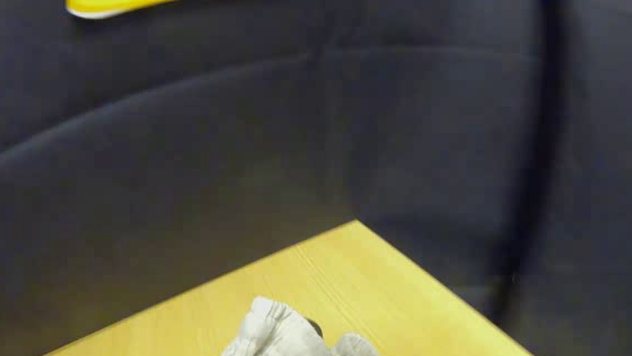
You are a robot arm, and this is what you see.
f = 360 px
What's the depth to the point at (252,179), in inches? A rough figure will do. 12
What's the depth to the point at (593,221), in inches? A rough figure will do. 11
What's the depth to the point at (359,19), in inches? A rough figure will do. 11
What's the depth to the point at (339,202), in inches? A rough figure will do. 14
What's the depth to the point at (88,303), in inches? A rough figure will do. 11
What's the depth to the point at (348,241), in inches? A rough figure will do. 14
